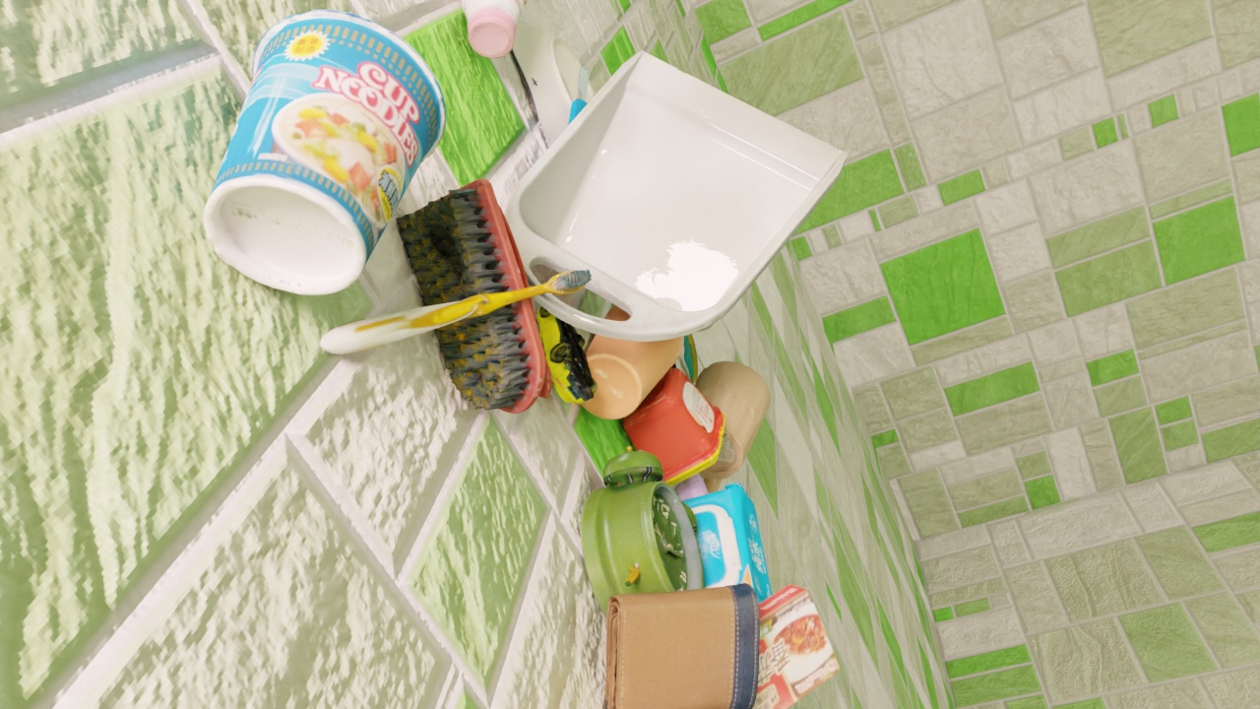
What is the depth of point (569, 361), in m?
0.688
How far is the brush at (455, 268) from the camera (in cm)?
57.6
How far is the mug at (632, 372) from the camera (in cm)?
78.4
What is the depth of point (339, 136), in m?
0.381
